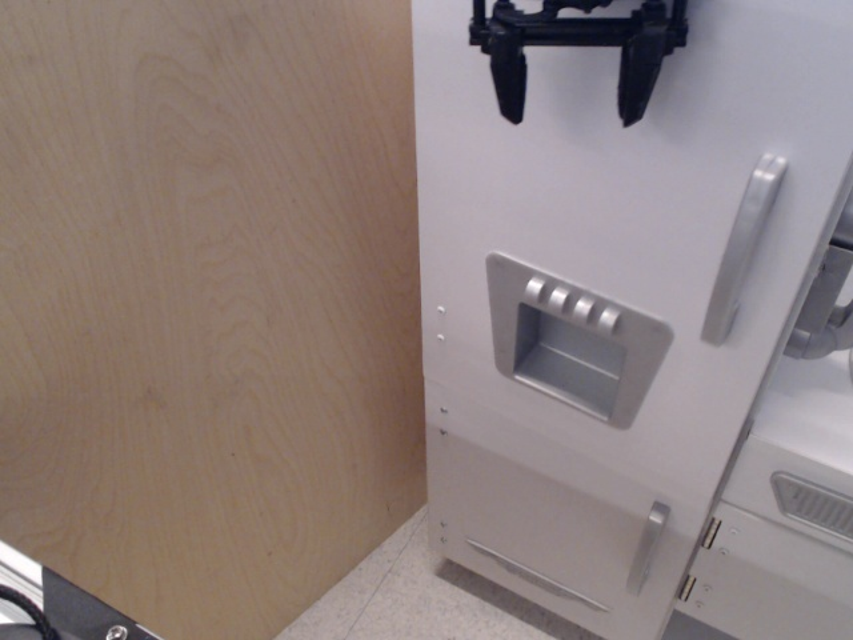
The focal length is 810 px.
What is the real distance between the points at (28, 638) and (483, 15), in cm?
31.4
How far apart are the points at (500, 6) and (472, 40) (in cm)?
2.0
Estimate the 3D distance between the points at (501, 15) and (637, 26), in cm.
6.3
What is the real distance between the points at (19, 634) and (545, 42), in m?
0.322
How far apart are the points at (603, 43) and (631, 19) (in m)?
0.016
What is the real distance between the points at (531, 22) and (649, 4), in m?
0.054
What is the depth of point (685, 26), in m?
0.369
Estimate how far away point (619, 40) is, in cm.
37.8
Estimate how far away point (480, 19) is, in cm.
38.2
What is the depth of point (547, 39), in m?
0.382
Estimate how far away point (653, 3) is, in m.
0.372
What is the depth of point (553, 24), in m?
0.378
